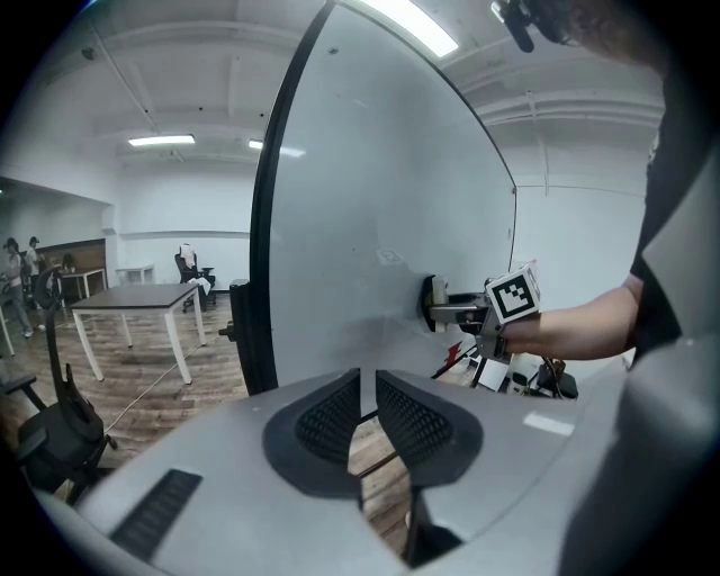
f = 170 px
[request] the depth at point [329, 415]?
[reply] About 7.3 cm
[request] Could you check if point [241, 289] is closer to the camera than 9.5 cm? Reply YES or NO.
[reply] NO
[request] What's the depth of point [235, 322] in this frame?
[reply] About 15.4 cm
